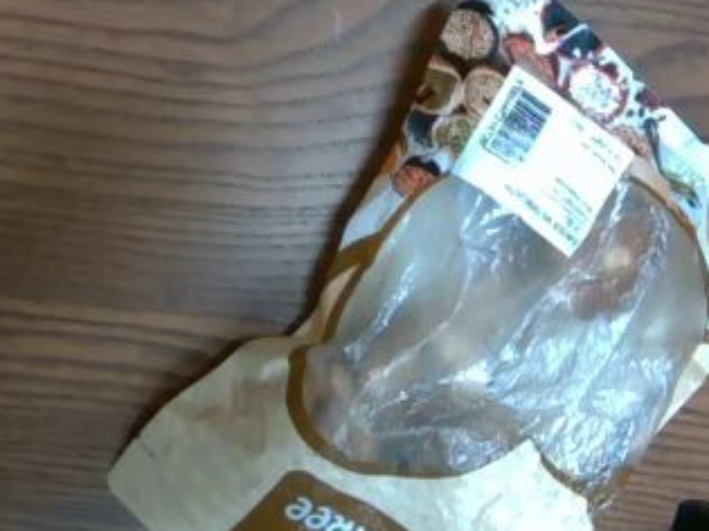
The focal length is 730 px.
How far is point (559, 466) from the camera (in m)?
0.23
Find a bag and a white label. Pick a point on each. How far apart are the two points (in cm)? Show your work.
Bag: at (379, 471), depth ≈ 22.1 cm
White label: at (543, 160), depth ≈ 21.6 cm
Gap across the image ≈ 10.5 cm
Depth gap = 22.1 - 21.6 = 0.5 cm
Straight-line distance = sqrt(gap across the image^2 + depth gap^2) = sqrt(10.5^2 + 0.5^2) = 10.5 cm
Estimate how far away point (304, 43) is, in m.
0.26
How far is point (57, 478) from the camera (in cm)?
26.2
